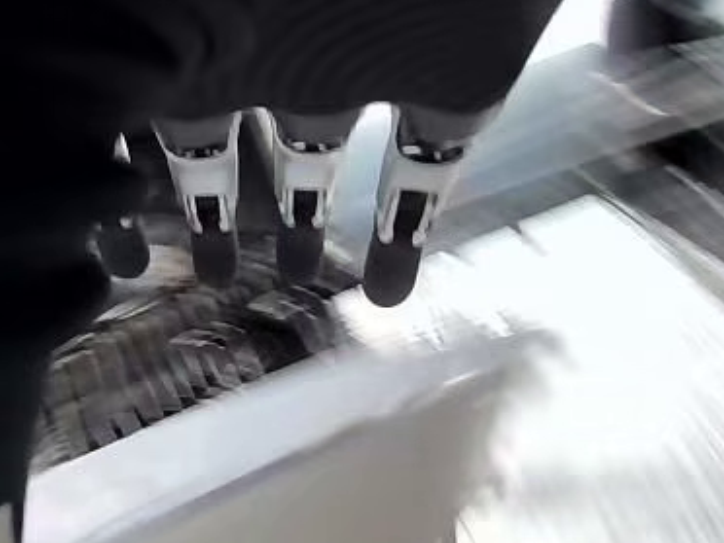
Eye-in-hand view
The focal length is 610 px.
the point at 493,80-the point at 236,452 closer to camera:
the point at 493,80
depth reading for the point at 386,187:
15.3 centimeters
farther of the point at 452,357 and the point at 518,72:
the point at 452,357
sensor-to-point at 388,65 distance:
8.8 centimeters
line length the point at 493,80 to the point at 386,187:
5.4 centimeters
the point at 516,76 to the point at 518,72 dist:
0.1 centimeters
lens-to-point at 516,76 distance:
10.3 centimeters
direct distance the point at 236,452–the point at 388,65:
8.3 centimeters
